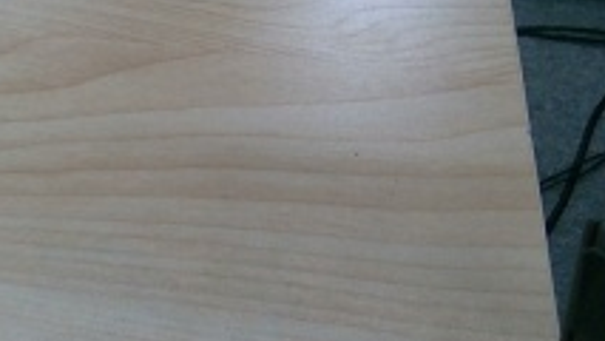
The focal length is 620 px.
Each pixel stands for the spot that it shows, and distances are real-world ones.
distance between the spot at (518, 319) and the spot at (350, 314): 3.6 cm
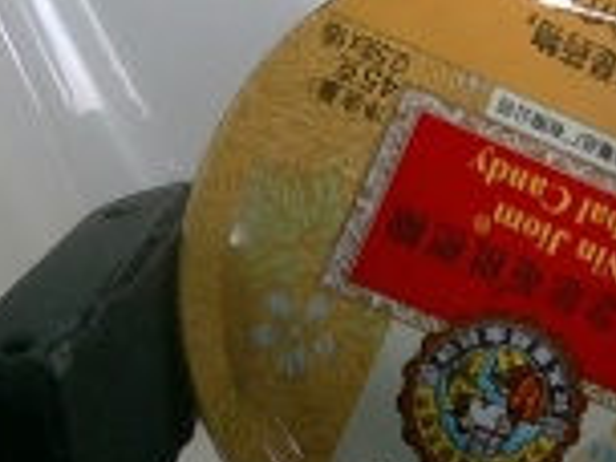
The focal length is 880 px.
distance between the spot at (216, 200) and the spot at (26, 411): 2.4 cm
